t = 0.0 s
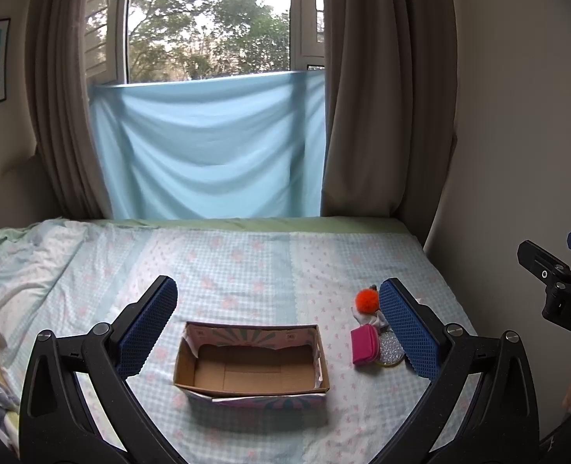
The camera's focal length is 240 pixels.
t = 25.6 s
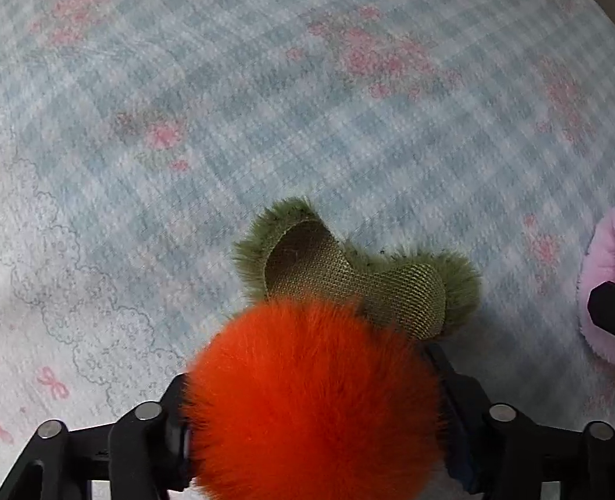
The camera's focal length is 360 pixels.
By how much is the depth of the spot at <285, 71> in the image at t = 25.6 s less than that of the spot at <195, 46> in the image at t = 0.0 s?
66.5 cm.
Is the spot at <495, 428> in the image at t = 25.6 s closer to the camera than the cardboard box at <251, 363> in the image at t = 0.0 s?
Yes.
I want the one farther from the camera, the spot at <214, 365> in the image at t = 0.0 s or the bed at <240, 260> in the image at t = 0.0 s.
The bed at <240, 260> in the image at t = 0.0 s.
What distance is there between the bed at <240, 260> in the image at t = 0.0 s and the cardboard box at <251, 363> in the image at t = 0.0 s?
38.6 cm.
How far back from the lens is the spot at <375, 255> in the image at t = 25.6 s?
12.5 cm.
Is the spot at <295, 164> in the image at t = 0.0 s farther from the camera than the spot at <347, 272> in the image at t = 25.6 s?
Yes.
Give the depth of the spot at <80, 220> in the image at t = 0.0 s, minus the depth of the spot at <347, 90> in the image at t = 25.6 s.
85.8 cm.
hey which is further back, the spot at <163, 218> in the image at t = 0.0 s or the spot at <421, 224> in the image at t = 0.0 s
The spot at <163, 218> in the image at t = 0.0 s.
